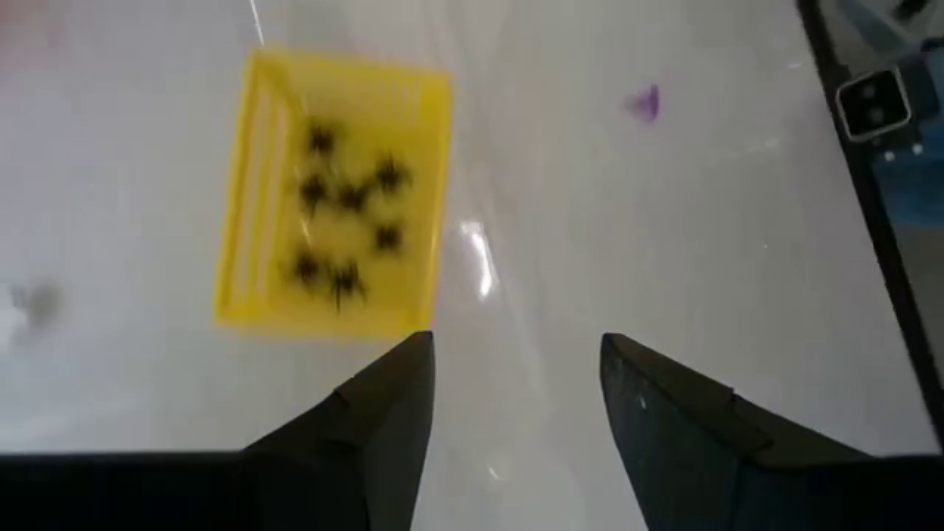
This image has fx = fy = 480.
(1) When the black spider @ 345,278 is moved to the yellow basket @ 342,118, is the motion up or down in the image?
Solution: up
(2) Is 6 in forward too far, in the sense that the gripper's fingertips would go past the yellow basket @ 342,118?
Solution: nope
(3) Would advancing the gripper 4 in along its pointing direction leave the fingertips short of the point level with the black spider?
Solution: yep
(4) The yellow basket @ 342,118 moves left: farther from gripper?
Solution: yep
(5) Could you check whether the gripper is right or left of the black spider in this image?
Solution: right
